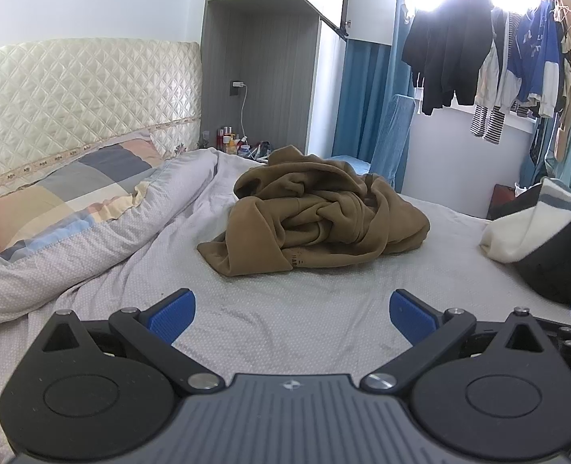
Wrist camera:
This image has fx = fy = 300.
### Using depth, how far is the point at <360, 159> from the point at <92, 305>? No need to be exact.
2137 millimeters.

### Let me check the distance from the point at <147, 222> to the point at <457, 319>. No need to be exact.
634 millimeters.

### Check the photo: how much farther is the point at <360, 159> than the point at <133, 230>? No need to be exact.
1655 millimeters.

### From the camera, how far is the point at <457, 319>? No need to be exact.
85 millimeters.

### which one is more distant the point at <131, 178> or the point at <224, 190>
The point at <224, 190>.

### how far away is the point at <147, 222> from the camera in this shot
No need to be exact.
606 millimeters.

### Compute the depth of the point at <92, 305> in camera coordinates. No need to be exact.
424 millimeters.

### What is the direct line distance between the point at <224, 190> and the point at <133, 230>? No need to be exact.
391 millimeters.

